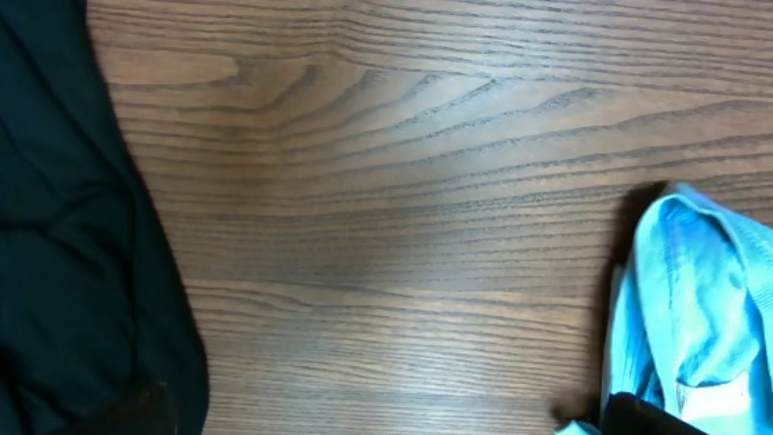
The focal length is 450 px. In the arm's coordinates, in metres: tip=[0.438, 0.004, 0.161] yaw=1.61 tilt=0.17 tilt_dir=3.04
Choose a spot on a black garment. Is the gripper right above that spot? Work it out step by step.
Black garment: pixel (31, 207)
Going straight down, the gripper lands at: (382, 226)
Error right in the picture ≈ -0.189 m
Error up in the picture ≈ 0.011 m
Picture right, in the arm's axes = (cos(yaw), sin(yaw)) = (cos(1.61), sin(1.61)) = (-0.039, 0.999)
Picture up, in the arm's axes = (-sin(yaw), cos(yaw)) = (-0.999, -0.039)
Move = error right * picture right + error up * picture up = -0.189 * (-0.039, 0.999) + 0.011 * (-0.999, -0.039) = (-0.004, -0.189) m
Goal = tip + move = (0.438, 0.004) + (-0.004, -0.189) = (0.434, -0.185) m
Distance to move = sqrt((-0.004)^2 + (-0.189)^2) = 0.189 m
Lined up (within 0.02 m)? 0.189 >= 0.02, so no
